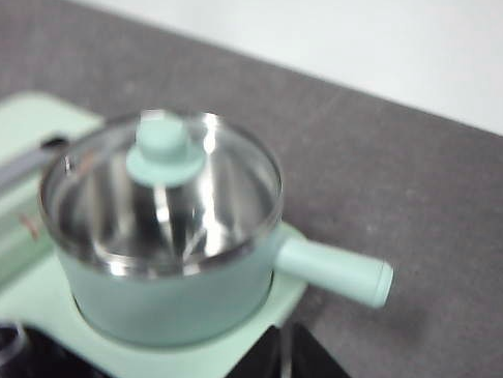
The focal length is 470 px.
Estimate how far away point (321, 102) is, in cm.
69.1
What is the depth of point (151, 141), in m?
0.287
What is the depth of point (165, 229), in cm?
32.9
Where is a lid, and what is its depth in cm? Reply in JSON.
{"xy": [166, 193], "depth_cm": 31.4}
